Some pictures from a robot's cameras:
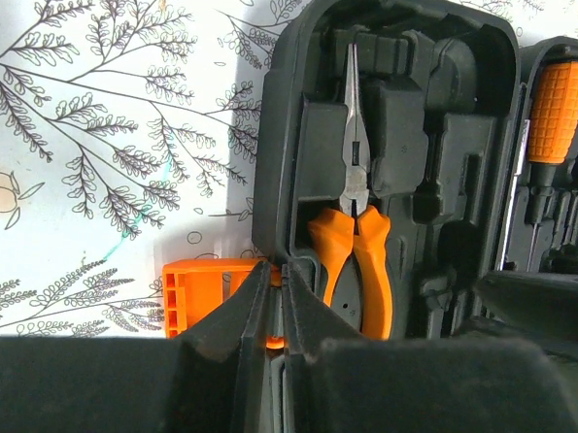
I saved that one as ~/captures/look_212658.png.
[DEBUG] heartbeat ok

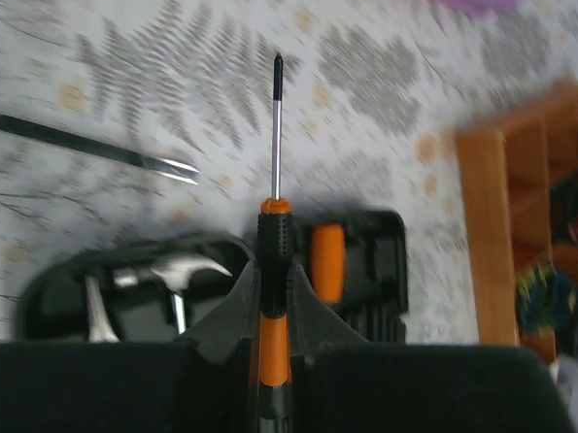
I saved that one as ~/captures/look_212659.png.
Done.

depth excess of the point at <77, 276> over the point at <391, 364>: 17.9 centimetres
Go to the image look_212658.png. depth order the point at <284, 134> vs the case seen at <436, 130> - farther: The case seen at <436, 130>
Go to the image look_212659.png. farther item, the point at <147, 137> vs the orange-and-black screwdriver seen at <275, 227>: The point at <147, 137>
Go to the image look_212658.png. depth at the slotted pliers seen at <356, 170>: 16.7 centimetres
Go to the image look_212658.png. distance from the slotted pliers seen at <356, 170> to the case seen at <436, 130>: 5.5 centimetres
